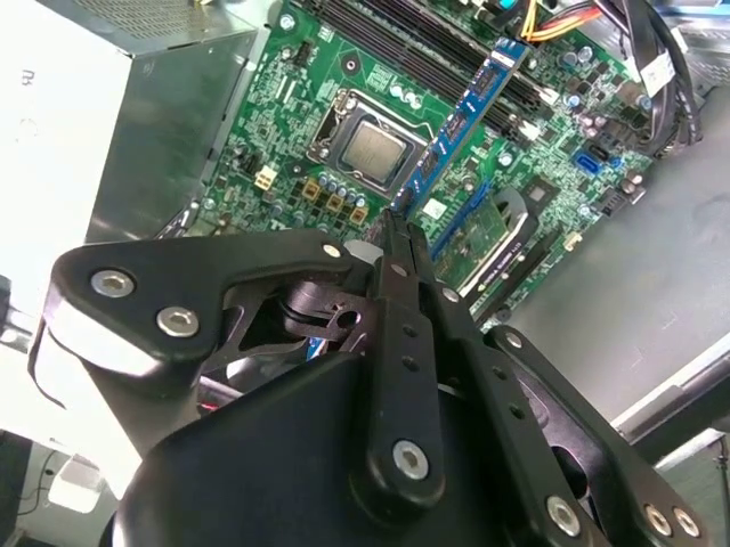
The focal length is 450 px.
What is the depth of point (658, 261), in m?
0.251
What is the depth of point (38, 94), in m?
0.151
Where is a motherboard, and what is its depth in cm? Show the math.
Location: (358, 84)
Edges: (247, 90), (620, 207)
Size in the image = √((620 − 247)² + (207 − 90)²) = 391 px
Real size ≈ 25.3 cm
Depth = focal length × real size ÷ size in the image = 450 × 25.3 ÷ 391 = 29.1 cm
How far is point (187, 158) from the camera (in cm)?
26.7
